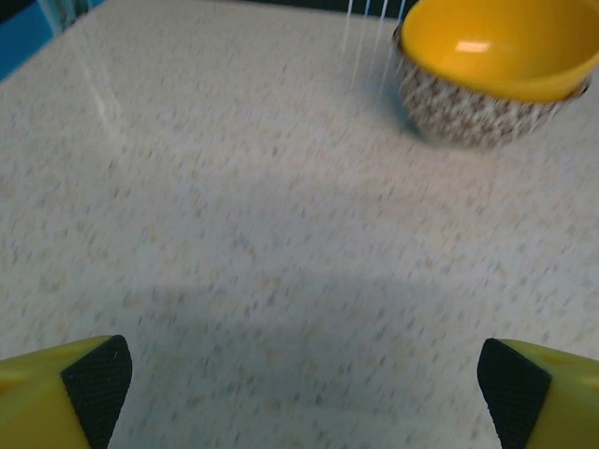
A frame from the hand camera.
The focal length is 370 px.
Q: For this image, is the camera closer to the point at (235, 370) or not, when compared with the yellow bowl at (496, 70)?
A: yes
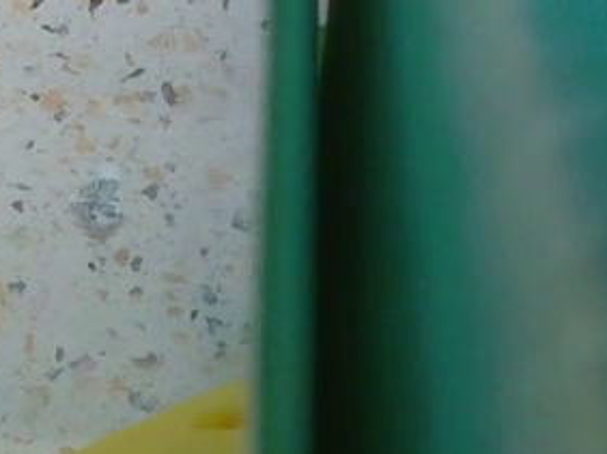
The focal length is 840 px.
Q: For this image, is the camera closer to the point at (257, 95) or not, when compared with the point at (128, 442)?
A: no
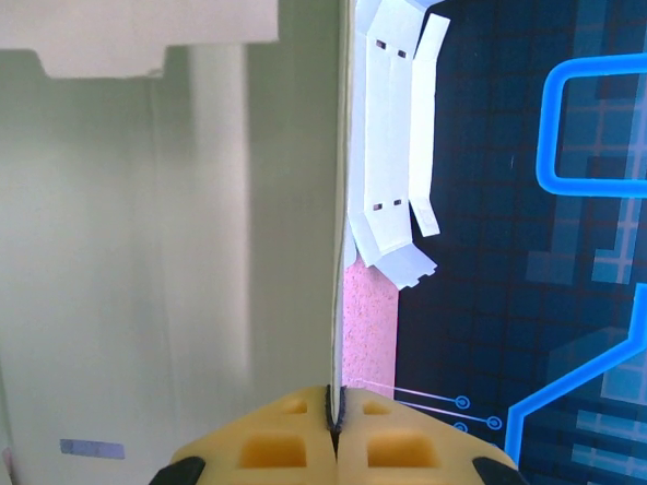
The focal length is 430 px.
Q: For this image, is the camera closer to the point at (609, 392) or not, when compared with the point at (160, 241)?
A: no
